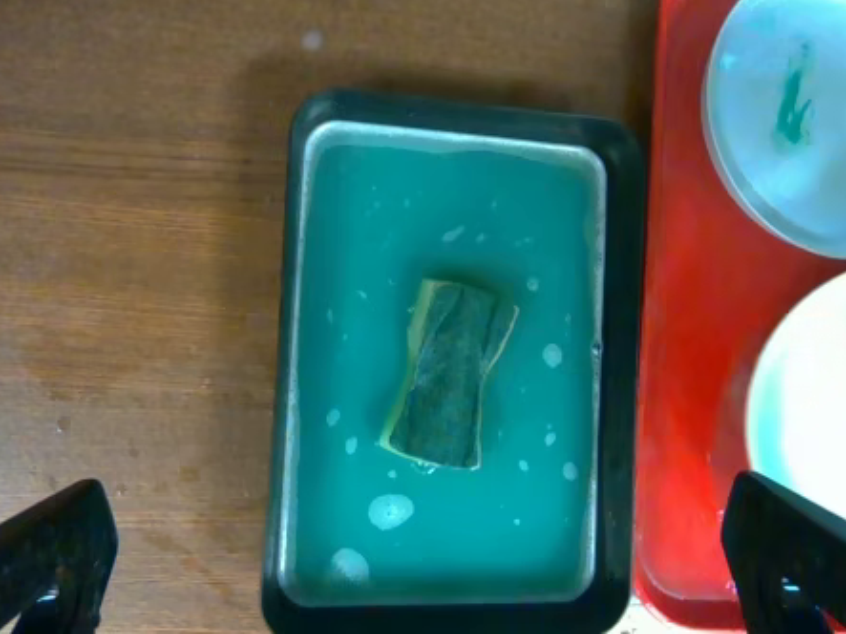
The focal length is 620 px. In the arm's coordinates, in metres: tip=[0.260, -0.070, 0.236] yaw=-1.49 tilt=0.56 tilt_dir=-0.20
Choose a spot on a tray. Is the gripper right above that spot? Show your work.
Tray: pixel (730, 277)
Going straight down, the gripper lands at: (346, 392)
Error right in the picture ≈ 0.233 m
Error up in the picture ≈ 0.067 m
Picture right, in the arm's axes = (cos(yaw), sin(yaw)) = (cos(-1.49), sin(-1.49)) = (0.081, -0.997)
Picture up, in the arm's axes = (-sin(yaw), cos(yaw)) = (0.997, 0.081)
Move = error right × picture right + error up × picture up = 0.233 × (0.081, -0.997) + 0.067 × (0.997, 0.081) = (0.086, -0.227) m
New position = tip + move = (0.260, -0.070) + (0.086, -0.227) = (0.346, -0.297) m
Length of the move = √(0.086² + (-0.227)²) = 0.243 m
Lined up (within 0.02 m)? 0.243 ≥ 0.02, so no
